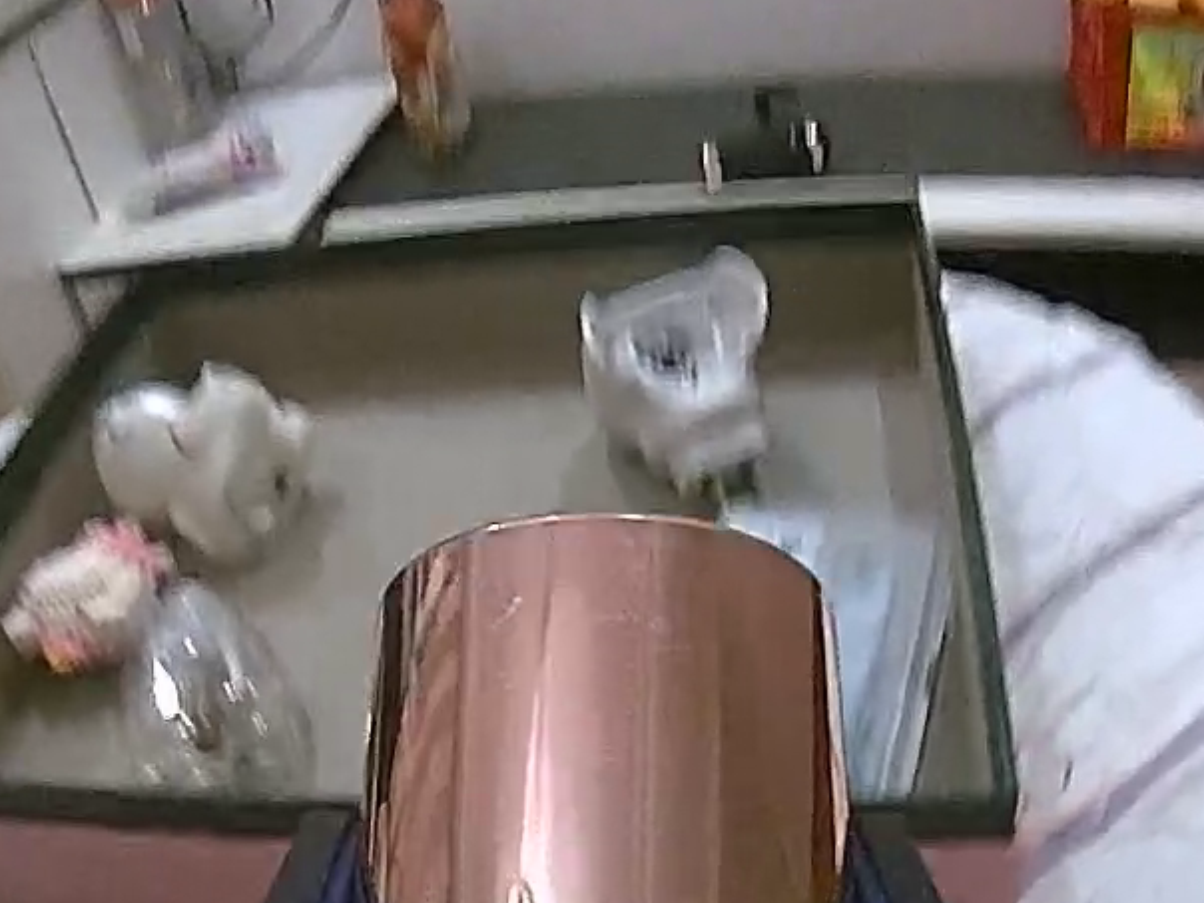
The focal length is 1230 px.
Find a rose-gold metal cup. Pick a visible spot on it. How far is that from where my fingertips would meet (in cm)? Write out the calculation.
Where the fingertips would meet: at (604, 880), depth ≈ 12.9 cm
Rose-gold metal cup: at (601, 762), depth ≈ 10.0 cm
Ahead = object depth - fingertip depth = 10.0 - 12.9 = -2.9 cm
Right of the fingertips ≈ -0.1 cm
Down from the fingertips ≈ -1.8 cm
Total distance = sqrt(ahead^2 + right^2 + down^2) = sqrt((-2.9)^2 + (-0.1)^2 + (-1.8)^2) = 3.4 cm
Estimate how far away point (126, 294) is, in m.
0.417
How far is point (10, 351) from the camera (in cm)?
119.2
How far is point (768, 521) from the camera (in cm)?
30.5
